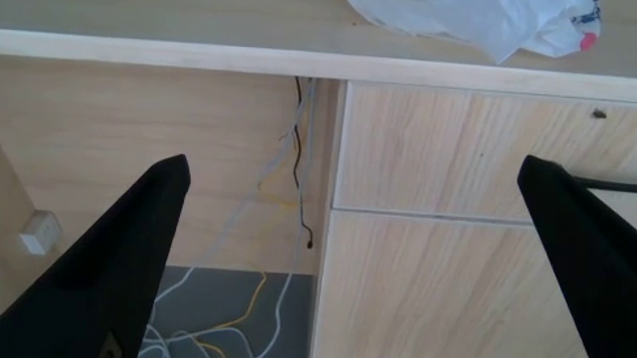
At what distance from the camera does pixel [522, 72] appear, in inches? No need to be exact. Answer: Approximately 11 in
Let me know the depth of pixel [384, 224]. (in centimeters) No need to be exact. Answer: Approximately 39 cm
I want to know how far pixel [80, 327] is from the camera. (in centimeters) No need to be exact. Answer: Approximately 7 cm
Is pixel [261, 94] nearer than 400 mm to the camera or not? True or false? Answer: False
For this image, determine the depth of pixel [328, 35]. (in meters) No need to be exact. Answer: Approximately 0.30 m
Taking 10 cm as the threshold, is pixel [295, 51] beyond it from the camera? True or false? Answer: True
